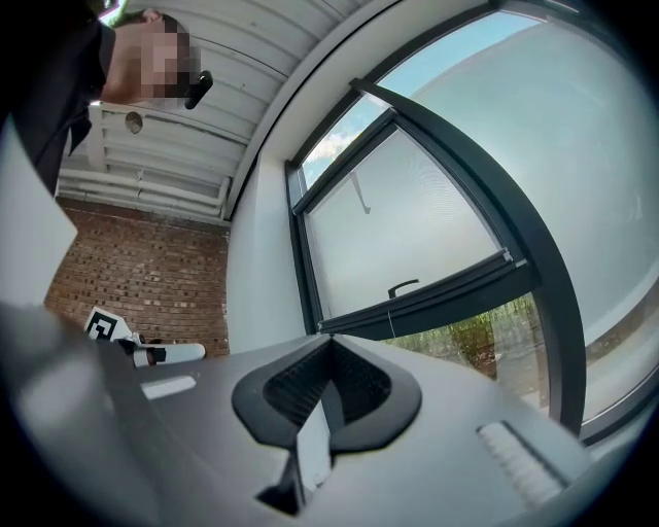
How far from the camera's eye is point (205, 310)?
122.6 cm

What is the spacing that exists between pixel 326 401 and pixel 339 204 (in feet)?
3.343

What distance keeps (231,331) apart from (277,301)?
33.20 inches

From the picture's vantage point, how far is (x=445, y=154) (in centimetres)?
38.5

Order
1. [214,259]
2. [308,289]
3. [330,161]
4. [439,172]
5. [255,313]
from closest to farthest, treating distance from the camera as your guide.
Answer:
[439,172]
[255,313]
[308,289]
[330,161]
[214,259]

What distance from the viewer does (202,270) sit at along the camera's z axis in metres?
1.364

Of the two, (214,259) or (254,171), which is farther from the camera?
(214,259)

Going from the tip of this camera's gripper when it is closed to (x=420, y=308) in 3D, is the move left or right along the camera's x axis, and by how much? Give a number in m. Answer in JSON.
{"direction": "right", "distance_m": 0.267}

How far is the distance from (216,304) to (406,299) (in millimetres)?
1696

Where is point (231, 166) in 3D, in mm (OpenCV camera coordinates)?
(-1153, -1041, 1426)

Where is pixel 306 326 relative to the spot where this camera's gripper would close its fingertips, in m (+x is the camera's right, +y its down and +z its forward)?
(-0.124, 0.288, 0.618)

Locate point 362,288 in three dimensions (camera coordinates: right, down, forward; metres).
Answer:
(0.129, 0.132, 0.651)

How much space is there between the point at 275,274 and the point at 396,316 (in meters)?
0.593

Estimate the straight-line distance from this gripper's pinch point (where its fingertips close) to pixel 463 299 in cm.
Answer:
42.4

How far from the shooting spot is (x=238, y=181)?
143.7cm

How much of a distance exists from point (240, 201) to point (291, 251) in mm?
1204

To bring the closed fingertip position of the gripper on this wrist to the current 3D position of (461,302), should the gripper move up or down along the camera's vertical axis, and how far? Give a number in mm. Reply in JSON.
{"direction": "down", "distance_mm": 65}

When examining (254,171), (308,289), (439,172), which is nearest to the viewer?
(439,172)

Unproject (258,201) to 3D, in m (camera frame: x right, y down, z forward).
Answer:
(-0.467, -0.359, 0.897)

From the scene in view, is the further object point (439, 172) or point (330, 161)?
point (330, 161)

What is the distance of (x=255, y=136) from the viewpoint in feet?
3.583

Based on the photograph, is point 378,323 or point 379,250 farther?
point 379,250

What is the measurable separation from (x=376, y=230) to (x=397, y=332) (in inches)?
16.11

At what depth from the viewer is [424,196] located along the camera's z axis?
50.4cm

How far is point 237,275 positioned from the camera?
1.009m

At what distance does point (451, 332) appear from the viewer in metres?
0.380

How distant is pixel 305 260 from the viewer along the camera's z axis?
858mm
